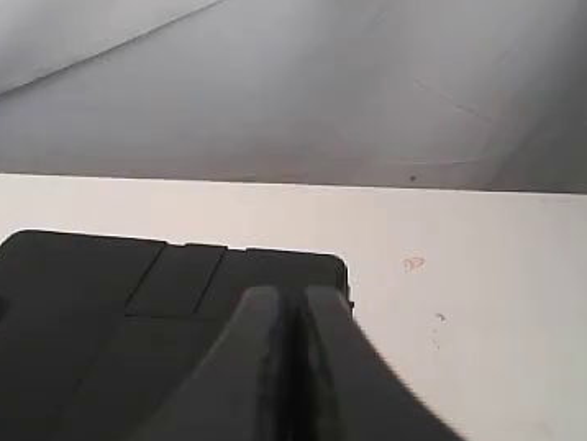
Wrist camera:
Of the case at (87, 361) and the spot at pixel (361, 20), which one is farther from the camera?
the spot at pixel (361, 20)
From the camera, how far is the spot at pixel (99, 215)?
0.661 m
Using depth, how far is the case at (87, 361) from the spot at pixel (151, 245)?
0.118 m
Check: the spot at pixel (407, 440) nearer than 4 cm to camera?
no
